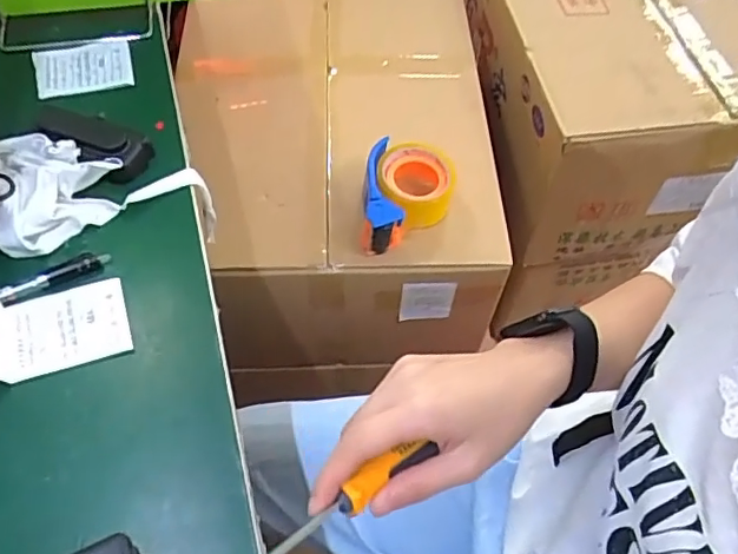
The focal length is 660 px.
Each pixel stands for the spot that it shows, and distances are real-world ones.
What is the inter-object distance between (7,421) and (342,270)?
1.302ft

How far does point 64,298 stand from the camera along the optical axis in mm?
499

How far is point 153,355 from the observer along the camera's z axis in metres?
0.483

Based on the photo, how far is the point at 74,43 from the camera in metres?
0.651

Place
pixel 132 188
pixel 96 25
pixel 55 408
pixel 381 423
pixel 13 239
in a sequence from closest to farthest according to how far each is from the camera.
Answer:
pixel 381 423, pixel 55 408, pixel 13 239, pixel 132 188, pixel 96 25

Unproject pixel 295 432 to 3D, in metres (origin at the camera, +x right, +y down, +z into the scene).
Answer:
(-0.073, 0.154, 0.652)

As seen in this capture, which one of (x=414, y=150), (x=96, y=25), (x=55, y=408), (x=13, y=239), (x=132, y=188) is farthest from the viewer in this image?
(x=414, y=150)

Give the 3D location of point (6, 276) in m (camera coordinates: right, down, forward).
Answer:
(-0.283, 0.000, 0.512)

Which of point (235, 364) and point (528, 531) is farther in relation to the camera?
point (235, 364)

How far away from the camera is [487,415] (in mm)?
364

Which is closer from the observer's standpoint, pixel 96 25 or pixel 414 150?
pixel 96 25

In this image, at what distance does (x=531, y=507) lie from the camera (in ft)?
1.709

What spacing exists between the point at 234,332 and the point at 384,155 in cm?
31.3

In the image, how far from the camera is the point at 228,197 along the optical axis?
0.785m

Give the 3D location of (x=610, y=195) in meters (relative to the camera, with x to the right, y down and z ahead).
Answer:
(0.331, -0.112, 0.899)

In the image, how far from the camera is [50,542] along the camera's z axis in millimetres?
413

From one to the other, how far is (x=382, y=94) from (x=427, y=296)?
0.290 meters

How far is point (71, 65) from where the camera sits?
632 millimetres

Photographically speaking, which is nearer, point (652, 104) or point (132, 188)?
point (132, 188)

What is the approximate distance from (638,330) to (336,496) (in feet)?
0.782

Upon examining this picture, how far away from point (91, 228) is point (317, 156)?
1.166 ft

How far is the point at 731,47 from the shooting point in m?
0.896

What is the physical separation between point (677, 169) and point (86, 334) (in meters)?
0.757
